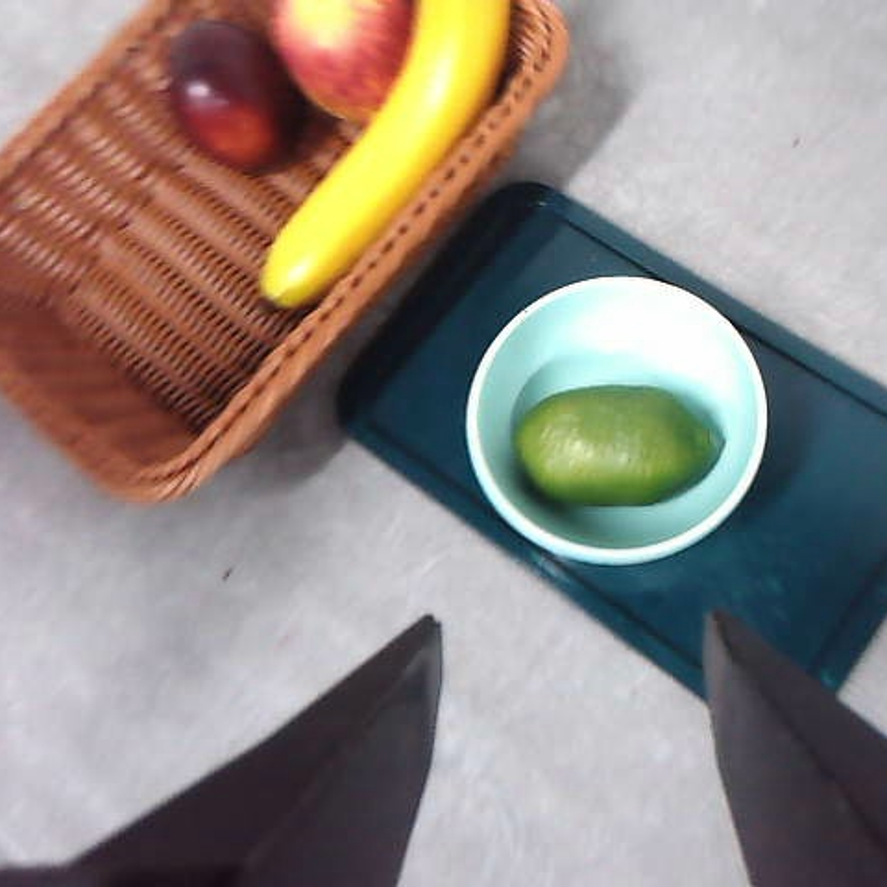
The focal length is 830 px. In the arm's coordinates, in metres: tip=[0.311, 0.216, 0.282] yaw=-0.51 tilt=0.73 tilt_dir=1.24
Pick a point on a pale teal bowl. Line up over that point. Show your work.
Pale teal bowl: at (605, 331)
Where the gripper would land: (654, 705)
Offset right in the picture: about -0.017 m
Offset up in the picture: about 0.158 m
Picture right, in the arm's axes = (cos(yaw), sin(yaw)) = (cos(-0.51), sin(-0.51)) = (0.873, -0.488)
Picture up, in the arm's axes = (-sin(yaw), cos(yaw)) = (0.488, 0.873)
Move = offset right * picture right + offset up * picture up = -0.017 * (0.873, -0.488) + 0.158 * (0.488, 0.873) = (0.062, 0.146) m
Goal = tip + move = (0.311, 0.216) + (0.062, 0.146) = (0.373, 0.362) m
Distance to move = sqrt(0.062^2 + 0.146^2) = 0.159 m
Lined up before the move (within 0.02 m)? 0.159 >= 0.02, so no
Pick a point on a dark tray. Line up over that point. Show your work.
Dark tray: at (860, 485)
Where the gripper would land: (654, 705)
Offset right in the picture: about 0.094 m
Offset up in the picture: about 0.095 m
Picture right, in the arm's axes = (cos(yaw), sin(yaw)) = (cos(-0.51), sin(-0.51)) = (0.873, -0.488)
Picture up, in the arm's axes = (-sin(yaw), cos(yaw)) = (0.488, 0.873)
Move = offset right * picture right + offset up * picture up = 0.094 * (0.873, -0.488) + 0.095 * (0.488, 0.873) = (0.128, 0.037) m
Goal = tip + move = (0.311, 0.216) + (0.128, 0.037) = (0.439, 0.253) m
Distance to move = sqrt(0.128^2 + 0.037^2) = 0.133 m
Lined up before the move (within 0.02 m)? 0.133 >= 0.02, so no
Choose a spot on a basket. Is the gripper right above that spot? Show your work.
Basket: at (121, 322)
Where the gripper would land: (654, 705)
Offset right in the picture: about -0.266 m
Offset up in the picture: about 0.184 m
Picture right, in the arm's axes = (cos(yaw), sin(yaw)) = (cos(-0.51), sin(-0.51)) = (0.873, -0.488)
Picture up, in the arm's axes = (-sin(yaw), cos(yaw)) = (0.488, 0.873)
Move = offset right * picture right + offset up * picture up = -0.266 * (0.873, -0.488) + 0.184 * (0.488, 0.873) = (-0.142, 0.290) m
Goal = tip + move = (0.311, 0.216) + (-0.142, 0.290) = (0.169, 0.506) m
Distance to move = sqrt((-0.142)^2 + 0.290^2) = 0.323 m
Lined up (within 0.02 m)? 0.323 >= 0.02, so no
